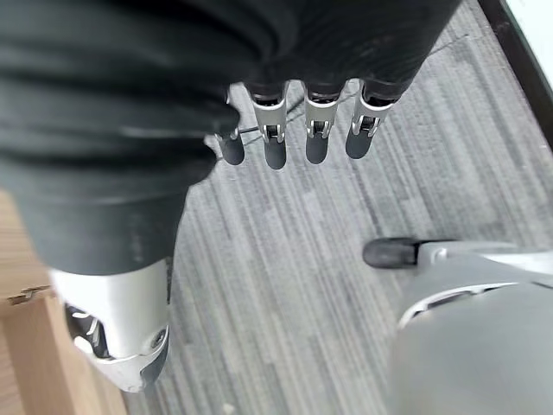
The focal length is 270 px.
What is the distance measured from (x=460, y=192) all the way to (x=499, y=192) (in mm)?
62

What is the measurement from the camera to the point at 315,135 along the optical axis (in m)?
0.178

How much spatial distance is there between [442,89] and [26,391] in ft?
4.377

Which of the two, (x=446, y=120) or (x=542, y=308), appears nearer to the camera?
(x=542, y=308)

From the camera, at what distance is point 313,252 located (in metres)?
0.605

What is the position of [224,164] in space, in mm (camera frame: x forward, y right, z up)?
(683, -96, 140)

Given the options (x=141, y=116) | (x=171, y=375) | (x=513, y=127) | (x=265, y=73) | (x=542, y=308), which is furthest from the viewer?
(x=171, y=375)

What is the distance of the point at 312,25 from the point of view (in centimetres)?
6.4

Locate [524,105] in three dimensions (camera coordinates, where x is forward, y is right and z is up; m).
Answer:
(0.482, 0.470, 0.207)

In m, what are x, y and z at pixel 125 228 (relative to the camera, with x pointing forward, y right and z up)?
(0.056, -0.028, -0.002)

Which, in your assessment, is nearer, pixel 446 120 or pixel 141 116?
pixel 141 116

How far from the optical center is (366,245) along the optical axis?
568mm

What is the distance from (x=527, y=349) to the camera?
154 millimetres

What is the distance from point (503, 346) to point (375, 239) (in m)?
0.410

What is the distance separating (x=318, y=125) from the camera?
16.9 centimetres

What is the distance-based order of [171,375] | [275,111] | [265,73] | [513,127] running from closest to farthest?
[265,73]
[275,111]
[513,127]
[171,375]

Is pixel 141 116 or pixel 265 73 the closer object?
pixel 141 116

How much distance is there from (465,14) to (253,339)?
2.627 feet

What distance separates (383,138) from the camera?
560 millimetres

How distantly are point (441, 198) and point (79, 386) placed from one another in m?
0.997

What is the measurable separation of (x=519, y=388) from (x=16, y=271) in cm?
75.8

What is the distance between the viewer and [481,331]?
185mm

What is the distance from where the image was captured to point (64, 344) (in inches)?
29.73
